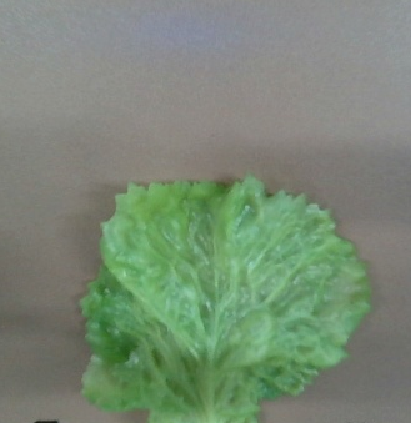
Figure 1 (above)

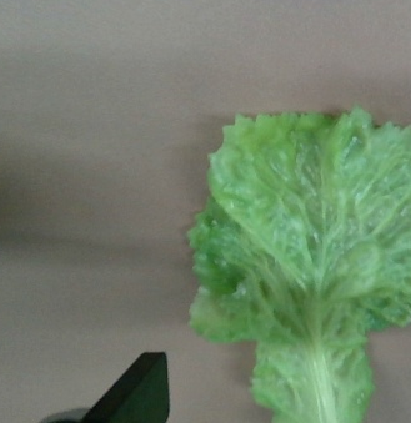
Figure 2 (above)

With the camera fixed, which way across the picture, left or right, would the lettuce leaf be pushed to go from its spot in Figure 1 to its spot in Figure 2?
right
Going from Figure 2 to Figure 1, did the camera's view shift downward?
no
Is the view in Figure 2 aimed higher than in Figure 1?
no
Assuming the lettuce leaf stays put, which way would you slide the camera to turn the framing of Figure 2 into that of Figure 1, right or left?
right
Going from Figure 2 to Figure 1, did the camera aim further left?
no
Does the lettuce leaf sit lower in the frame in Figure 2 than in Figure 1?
no
